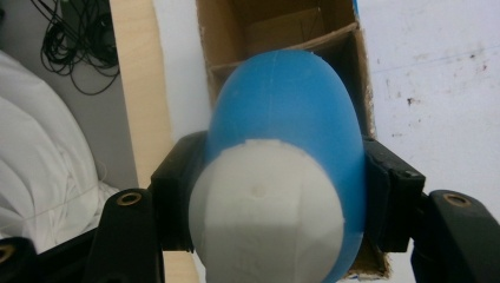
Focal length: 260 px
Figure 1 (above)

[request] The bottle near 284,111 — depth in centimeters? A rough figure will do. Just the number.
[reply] 7
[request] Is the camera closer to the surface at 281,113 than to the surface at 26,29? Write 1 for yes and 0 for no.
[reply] 1
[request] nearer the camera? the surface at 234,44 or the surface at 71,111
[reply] surface at 234,44
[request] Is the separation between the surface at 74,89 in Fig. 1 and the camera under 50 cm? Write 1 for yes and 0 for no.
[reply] 0
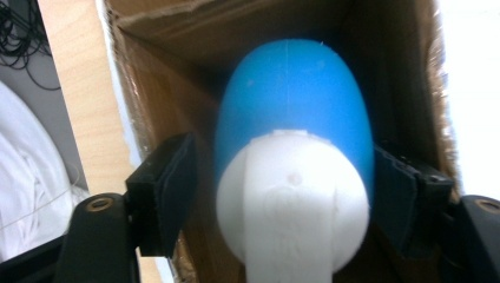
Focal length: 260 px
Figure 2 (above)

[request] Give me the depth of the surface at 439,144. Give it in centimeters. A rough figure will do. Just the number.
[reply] 7
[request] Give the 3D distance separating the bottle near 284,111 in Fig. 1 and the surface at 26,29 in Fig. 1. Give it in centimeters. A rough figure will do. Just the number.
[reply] 164
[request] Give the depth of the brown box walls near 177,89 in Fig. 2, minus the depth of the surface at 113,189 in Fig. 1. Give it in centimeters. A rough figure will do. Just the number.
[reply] -100
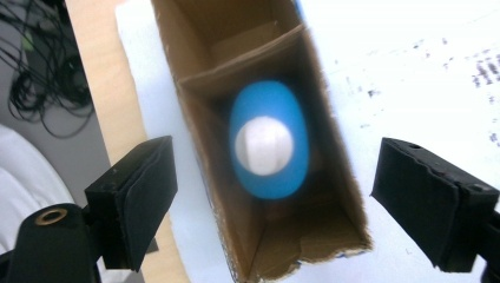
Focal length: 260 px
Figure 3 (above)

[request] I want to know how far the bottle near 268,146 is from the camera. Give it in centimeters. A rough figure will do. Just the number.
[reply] 13
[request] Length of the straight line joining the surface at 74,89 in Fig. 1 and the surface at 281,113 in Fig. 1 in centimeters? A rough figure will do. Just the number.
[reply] 136
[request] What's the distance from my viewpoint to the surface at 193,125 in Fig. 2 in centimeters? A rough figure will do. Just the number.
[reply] 11
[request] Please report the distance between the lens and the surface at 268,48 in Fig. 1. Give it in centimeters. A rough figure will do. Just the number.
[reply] 32
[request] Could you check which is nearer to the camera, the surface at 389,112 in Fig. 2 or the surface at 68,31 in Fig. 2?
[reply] surface at 389,112 in Fig. 2
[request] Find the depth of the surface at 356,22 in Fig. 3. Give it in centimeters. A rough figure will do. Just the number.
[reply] 32
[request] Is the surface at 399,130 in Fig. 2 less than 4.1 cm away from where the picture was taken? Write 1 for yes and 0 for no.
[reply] 0
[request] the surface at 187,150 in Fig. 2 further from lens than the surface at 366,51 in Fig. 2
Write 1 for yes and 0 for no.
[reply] 0
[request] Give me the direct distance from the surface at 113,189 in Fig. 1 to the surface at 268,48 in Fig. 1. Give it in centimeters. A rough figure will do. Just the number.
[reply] 106
